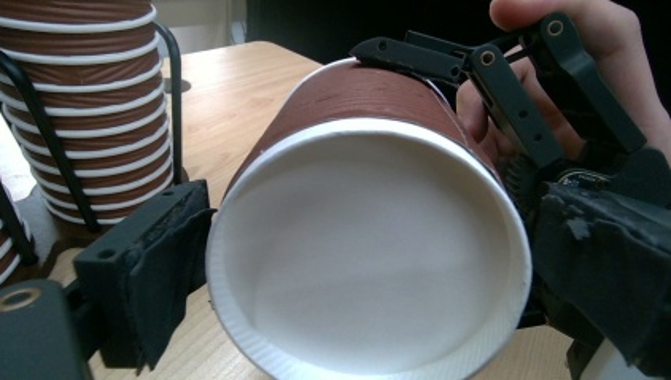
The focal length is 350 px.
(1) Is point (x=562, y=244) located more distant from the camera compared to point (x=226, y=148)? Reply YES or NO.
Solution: NO
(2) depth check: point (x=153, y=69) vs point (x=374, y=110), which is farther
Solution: point (x=153, y=69)
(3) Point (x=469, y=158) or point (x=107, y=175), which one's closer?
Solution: point (x=469, y=158)
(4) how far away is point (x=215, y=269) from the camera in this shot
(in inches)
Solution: 2.8
